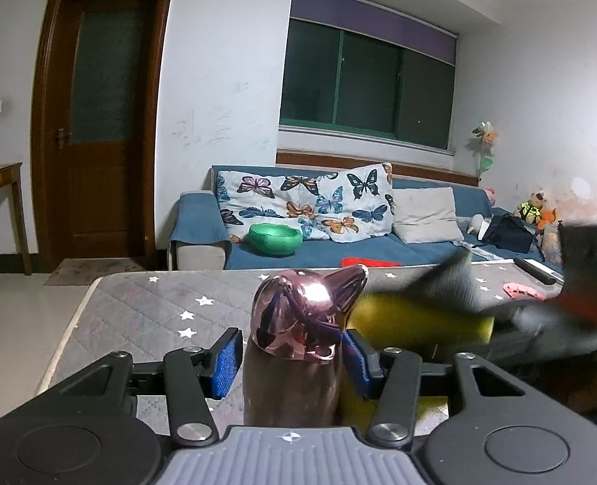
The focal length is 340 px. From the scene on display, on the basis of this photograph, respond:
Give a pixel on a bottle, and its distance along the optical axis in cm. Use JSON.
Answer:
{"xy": [291, 387], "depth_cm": 12.8}

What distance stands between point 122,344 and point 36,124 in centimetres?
206.0

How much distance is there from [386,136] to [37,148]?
2.924 metres

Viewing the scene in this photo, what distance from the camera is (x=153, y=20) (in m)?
1.796

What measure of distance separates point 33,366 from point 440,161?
3652 mm

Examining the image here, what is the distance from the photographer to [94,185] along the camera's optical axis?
205.0cm

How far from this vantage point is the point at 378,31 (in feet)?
8.788

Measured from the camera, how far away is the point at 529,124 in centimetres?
227.5

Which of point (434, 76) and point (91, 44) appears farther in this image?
point (434, 76)

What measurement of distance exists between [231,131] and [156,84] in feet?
1.885

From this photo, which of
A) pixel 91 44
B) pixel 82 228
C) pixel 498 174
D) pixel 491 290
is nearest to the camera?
pixel 491 290

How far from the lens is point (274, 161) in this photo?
7.175ft

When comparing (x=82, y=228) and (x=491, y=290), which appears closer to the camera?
(x=491, y=290)

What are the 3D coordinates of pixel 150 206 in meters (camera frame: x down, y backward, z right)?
(-0.234, -1.982, -0.931)

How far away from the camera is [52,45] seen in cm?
143.7

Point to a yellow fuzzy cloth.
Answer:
(418, 320)

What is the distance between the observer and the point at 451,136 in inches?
127.62

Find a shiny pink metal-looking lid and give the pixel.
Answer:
(307, 313)

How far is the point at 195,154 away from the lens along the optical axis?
2006mm

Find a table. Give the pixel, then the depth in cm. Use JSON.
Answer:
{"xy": [146, 311], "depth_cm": 45.0}

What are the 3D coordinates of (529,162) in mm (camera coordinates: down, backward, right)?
(-709, -2342, 1996)
